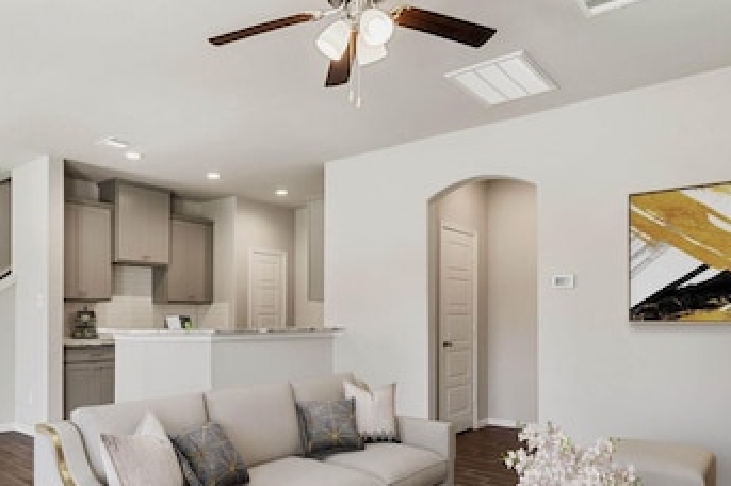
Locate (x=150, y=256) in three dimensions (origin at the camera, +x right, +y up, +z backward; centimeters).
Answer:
(-255, -17, -644)

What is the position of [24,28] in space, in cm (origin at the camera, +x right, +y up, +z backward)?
(-181, 113, -296)

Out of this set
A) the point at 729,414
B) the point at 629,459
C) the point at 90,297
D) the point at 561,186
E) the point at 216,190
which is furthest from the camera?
the point at 216,190

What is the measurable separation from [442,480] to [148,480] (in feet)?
5.99

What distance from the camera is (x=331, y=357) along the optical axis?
561 centimetres

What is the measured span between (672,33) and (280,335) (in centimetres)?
337

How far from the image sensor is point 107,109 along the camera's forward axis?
414cm

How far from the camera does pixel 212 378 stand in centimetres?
435

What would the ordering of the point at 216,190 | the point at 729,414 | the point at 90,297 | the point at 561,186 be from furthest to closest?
the point at 216,190 > the point at 90,297 > the point at 561,186 > the point at 729,414

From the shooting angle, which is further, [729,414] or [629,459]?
[729,414]

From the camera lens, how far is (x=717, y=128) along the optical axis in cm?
415

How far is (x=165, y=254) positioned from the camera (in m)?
6.64

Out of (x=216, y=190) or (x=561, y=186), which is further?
(x=216, y=190)

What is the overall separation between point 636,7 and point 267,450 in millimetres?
2898

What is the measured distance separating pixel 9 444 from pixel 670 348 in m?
5.44

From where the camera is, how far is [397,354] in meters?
5.26

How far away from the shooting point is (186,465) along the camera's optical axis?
225 cm

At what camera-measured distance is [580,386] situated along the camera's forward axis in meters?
4.36

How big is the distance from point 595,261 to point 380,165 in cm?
208

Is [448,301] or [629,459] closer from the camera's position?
[629,459]

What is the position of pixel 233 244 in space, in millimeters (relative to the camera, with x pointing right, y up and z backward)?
(-1722, -32, -7200)

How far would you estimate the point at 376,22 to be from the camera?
7.51 ft

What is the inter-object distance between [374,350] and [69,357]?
3035mm
